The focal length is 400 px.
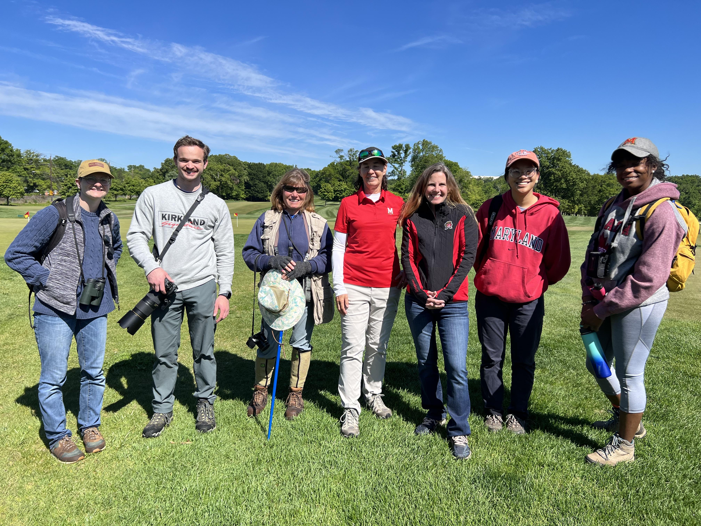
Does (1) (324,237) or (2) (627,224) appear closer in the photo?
(2) (627,224)

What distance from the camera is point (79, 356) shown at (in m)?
3.28

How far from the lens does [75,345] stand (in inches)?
230

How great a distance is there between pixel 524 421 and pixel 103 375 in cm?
387

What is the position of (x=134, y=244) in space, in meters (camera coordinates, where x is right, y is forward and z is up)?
(-1.87, 3.43, 0.16)

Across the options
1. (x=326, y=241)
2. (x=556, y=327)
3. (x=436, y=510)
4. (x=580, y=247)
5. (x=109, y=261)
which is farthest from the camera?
(x=580, y=247)

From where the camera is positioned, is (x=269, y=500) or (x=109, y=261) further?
(x=109, y=261)

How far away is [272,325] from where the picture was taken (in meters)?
3.71

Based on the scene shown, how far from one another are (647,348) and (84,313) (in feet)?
14.6

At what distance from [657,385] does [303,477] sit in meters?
4.30

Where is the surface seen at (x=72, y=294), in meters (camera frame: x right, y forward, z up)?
(-2.21, 3.16, -0.25)

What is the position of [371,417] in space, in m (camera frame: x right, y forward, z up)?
(0.20, 3.87, -1.51)

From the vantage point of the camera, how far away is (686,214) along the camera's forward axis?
2857mm

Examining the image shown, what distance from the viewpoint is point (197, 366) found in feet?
12.6

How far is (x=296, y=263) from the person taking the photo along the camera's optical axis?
371 centimetres

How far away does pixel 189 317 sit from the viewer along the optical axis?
12.3 feet

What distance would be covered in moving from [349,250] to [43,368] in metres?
2.71

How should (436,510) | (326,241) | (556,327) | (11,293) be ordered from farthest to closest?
(11,293)
(556,327)
(326,241)
(436,510)

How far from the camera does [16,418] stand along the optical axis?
12.6ft

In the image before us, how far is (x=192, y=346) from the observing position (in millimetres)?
3773

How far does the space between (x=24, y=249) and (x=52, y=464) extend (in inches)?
67.4

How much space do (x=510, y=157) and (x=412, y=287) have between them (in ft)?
4.60

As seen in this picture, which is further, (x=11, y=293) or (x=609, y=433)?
(x=11, y=293)
